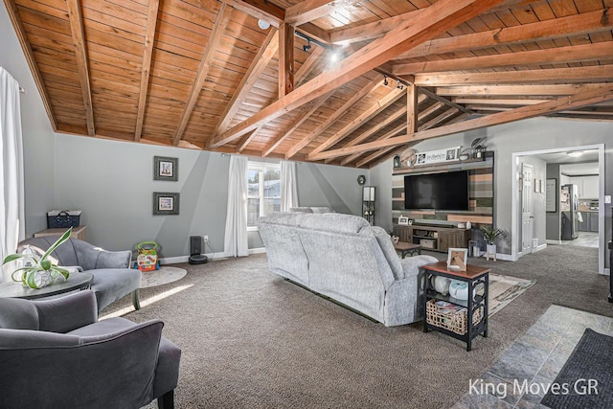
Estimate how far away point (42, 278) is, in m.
2.008
